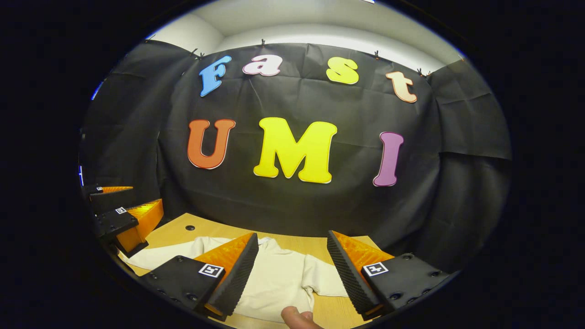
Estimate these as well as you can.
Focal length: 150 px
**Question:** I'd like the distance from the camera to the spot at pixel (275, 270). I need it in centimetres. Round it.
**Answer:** ~40 cm.

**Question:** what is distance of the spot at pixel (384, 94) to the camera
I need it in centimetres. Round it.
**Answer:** ~61 cm.

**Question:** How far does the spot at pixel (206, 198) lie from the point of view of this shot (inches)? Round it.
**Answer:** ~27 in.

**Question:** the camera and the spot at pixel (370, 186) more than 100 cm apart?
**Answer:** No.

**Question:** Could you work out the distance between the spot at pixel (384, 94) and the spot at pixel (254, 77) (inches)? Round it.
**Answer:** ~29 in.

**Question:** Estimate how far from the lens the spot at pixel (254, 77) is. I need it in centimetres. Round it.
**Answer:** ~63 cm.

